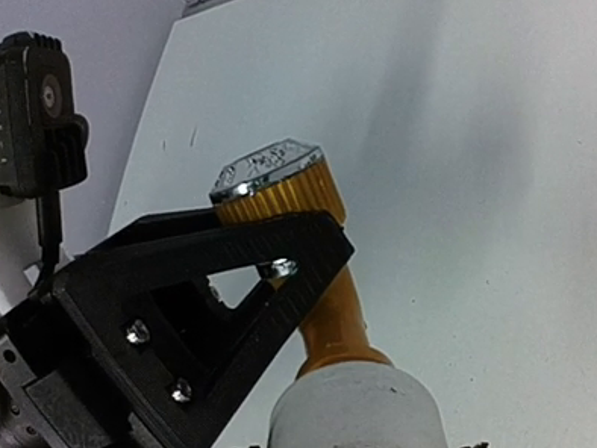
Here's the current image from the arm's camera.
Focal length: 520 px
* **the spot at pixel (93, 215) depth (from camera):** 698 mm.
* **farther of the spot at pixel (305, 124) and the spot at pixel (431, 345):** The spot at pixel (305, 124).
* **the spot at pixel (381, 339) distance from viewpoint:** 354 mm.
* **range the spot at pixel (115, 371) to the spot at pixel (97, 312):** 17 mm.
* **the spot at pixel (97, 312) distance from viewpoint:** 133 mm.
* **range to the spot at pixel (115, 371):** 135 mm.
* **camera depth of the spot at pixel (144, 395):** 136 mm.
